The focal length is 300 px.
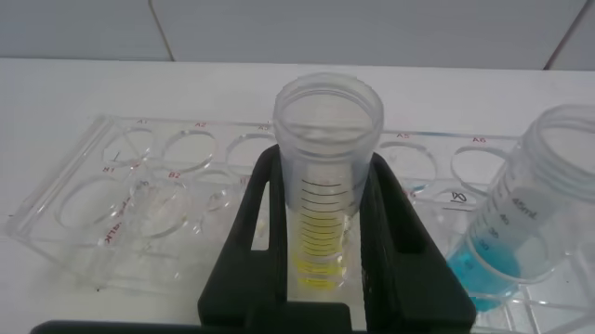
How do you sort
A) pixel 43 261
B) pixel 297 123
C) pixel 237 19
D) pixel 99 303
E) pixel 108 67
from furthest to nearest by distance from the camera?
pixel 108 67, pixel 237 19, pixel 43 261, pixel 99 303, pixel 297 123

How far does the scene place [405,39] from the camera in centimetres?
29.4

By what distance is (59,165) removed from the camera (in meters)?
0.258

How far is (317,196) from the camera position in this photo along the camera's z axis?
0.111m

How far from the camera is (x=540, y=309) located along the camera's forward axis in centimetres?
16.5

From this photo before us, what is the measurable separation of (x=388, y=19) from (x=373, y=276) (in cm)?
27.1

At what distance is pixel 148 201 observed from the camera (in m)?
0.224

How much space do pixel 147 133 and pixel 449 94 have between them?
28.5cm

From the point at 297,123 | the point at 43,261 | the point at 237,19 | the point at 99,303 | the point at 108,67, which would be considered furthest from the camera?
the point at 108,67

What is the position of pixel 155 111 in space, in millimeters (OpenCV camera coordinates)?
(-139, -58, 297)

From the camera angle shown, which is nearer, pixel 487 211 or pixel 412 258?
pixel 412 258

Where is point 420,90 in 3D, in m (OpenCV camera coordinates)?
(0.122, -0.078, 0.293)

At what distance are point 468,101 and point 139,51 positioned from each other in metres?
0.358

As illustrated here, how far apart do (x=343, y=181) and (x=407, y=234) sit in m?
0.030

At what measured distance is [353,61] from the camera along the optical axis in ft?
1.050

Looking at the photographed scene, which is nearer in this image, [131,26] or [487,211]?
[487,211]

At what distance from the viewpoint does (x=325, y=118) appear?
0.104m

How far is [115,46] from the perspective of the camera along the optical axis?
1.145 feet

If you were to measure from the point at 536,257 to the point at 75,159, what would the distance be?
1.037 ft

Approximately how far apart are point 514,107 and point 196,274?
0.973 feet

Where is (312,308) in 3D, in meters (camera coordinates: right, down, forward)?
(0.004, 0.030, 0.064)

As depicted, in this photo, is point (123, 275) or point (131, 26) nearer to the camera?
point (123, 275)

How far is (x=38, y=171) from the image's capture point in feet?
0.840
